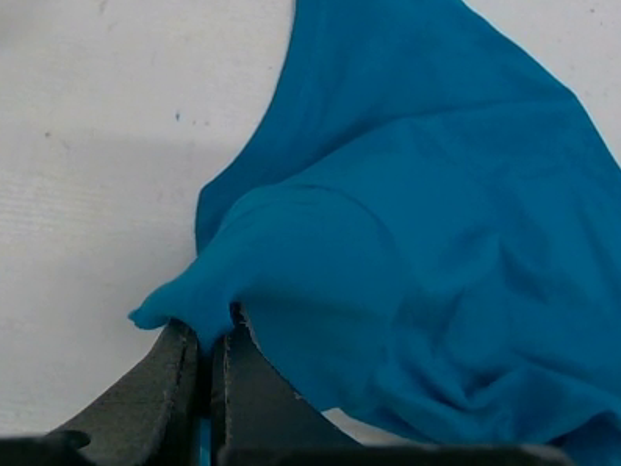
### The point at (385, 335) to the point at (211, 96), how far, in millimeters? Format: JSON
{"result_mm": 177}

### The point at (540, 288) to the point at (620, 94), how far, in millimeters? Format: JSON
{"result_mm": 159}

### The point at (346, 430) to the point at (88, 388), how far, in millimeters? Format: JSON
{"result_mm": 151}

